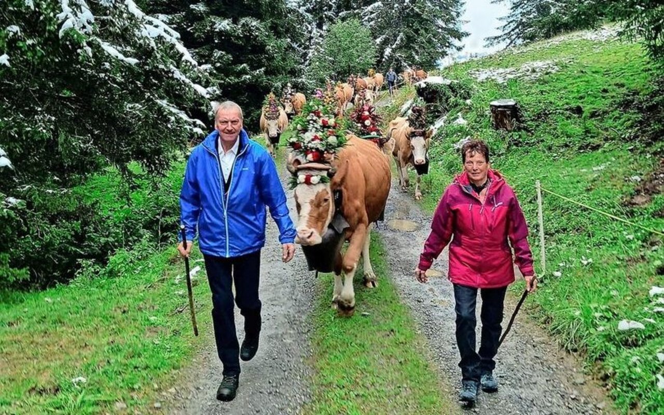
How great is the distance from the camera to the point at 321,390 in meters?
5.02

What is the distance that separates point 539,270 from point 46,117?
752 cm

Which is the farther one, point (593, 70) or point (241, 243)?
point (593, 70)

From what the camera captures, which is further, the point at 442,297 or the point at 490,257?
the point at 442,297

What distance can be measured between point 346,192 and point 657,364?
3.41m

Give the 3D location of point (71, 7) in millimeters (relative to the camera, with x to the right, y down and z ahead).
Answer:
(-3419, -2626, 7020)

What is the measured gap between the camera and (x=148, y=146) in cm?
948

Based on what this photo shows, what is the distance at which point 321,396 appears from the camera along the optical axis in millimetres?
4922

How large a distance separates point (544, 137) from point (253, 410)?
10873 mm

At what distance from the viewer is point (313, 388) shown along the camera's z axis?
5.07m

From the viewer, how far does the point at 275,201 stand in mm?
4777

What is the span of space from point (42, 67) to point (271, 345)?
5081mm

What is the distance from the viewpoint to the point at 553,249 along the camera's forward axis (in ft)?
25.5

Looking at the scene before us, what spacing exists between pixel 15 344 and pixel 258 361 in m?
2.82

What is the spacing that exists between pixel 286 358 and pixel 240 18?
1957 centimetres

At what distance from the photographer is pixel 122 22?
7848mm

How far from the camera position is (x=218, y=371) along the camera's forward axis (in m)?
5.38

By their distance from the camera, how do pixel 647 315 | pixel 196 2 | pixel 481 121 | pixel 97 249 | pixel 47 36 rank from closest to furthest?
pixel 647 315, pixel 47 36, pixel 97 249, pixel 481 121, pixel 196 2

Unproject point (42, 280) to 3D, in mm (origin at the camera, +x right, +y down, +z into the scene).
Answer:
(-5003, 1254, 9242)

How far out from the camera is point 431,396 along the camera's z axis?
16.0 feet

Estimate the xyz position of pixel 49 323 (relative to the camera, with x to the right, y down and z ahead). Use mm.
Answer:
(-3540, 1447, 6695)

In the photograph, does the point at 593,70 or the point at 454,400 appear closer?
the point at 454,400

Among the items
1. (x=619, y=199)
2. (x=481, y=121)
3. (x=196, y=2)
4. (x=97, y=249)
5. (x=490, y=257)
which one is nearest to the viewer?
(x=490, y=257)
